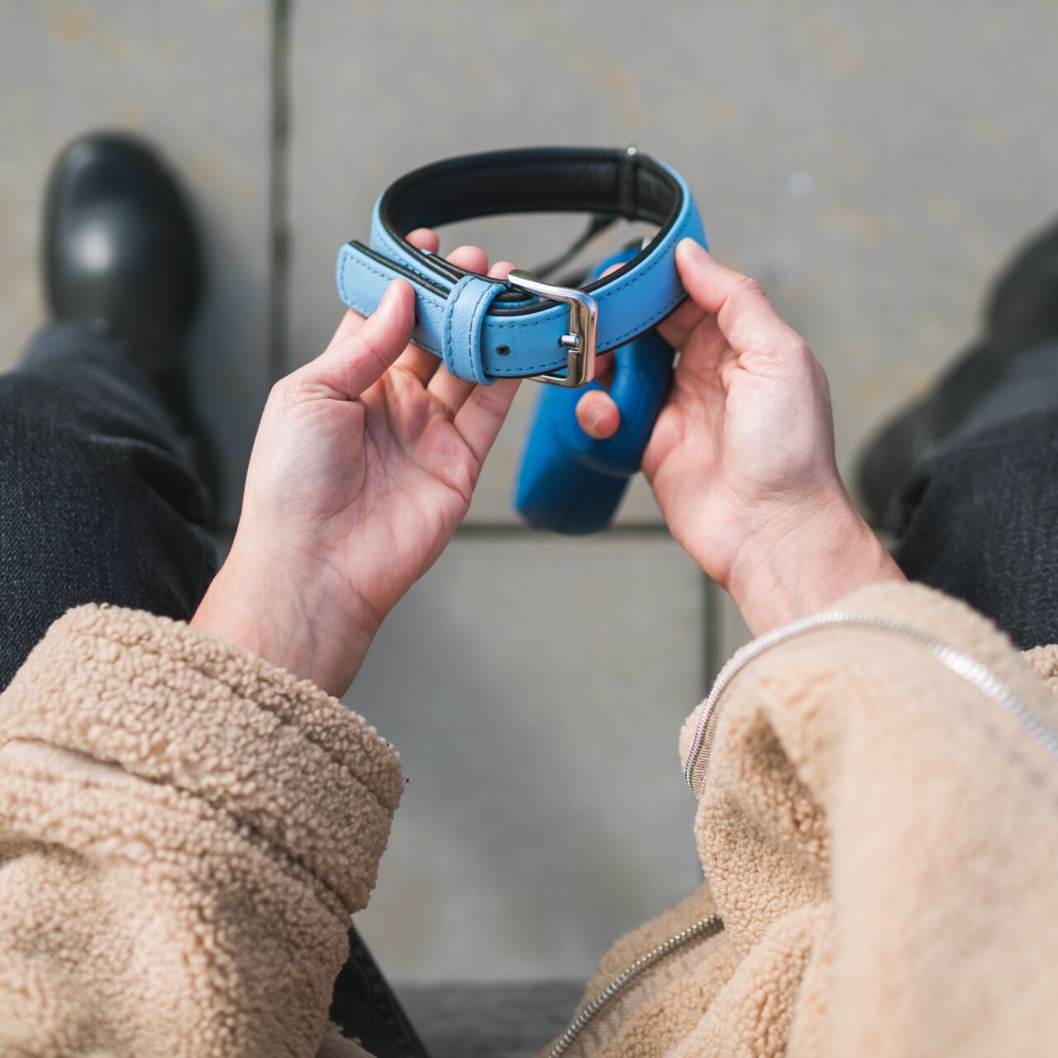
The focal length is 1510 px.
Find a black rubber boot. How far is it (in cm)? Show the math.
Location: (121, 248)
Opposite edges: (86, 135), (166, 389)
Span in the image = √((166 - 86)² + (389 - 135)²) = 266 px
Physical span ≈ 15.8 cm
Depth = focal length · physical span / span in the image = 1510 · 15.8 / 266 = 89.7 cm
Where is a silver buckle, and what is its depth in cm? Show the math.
Location: (577, 329)
Opposite edges: (531, 272), (588, 382)
Span in the image = √((588 - 531)² + (382 - 272)²) = 124 px
Physical span ≈ 4.7 cm
Depth = focal length · physical span / span in the image = 1510 · 4.7 / 124 = 57.2 cm
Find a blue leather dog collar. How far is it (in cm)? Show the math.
Location: (524, 302)
Opposite edges: (340, 283), (702, 239)
Span in the image = √((702 - 340)² + (283 - 239)²) = 365 px
Physical span ≈ 14.4 cm
Depth = focal length · physical span / span in the image = 1510 · 14.4 / 365 = 59.6 cm
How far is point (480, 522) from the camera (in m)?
0.901
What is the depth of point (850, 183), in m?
0.930
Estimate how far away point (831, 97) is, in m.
0.927
